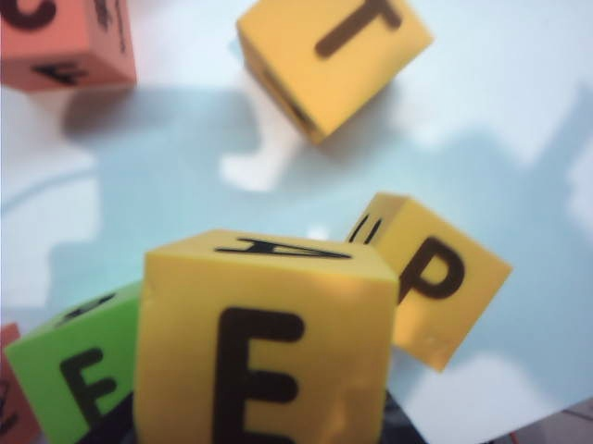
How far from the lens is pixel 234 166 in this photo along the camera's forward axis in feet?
0.649

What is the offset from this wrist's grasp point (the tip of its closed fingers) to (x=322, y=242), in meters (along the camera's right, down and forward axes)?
(0.015, -0.032, 0.026)

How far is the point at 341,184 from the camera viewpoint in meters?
0.202

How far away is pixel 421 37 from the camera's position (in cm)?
14.8

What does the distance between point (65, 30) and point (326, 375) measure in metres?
0.136

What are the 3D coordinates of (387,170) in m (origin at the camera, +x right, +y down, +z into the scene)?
(0.040, -0.025, 0.203)

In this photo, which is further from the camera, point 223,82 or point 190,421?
point 223,82

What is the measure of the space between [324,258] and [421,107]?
5.25 inches

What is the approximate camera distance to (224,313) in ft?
0.270

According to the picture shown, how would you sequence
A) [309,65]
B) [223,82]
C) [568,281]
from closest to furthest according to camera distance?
[309,65] → [223,82] → [568,281]

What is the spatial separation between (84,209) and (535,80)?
22.1 centimetres

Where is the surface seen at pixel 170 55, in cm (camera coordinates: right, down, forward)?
(-6.0, -7.6, 19.0)

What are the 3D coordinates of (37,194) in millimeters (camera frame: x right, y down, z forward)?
(-122, -13, 193)

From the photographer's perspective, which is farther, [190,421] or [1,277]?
[1,277]

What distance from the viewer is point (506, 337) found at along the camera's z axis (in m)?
0.217

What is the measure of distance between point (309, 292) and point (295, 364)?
1.5 cm

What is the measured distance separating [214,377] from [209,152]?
0.434 ft

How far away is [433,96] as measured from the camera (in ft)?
0.658

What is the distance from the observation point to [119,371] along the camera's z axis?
0.155m

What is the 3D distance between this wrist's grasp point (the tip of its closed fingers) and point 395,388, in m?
0.141

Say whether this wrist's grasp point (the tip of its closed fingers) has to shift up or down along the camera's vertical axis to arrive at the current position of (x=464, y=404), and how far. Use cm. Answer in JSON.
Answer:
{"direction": "down", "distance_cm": 5.6}

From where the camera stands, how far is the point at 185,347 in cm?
8.3

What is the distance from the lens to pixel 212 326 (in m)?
0.083

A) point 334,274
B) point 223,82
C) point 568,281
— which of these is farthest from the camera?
point 568,281

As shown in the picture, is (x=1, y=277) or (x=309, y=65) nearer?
(x=309, y=65)

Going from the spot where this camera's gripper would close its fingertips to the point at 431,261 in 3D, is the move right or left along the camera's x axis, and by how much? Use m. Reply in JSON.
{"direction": "right", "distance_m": 0.057}

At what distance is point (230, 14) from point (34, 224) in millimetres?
131
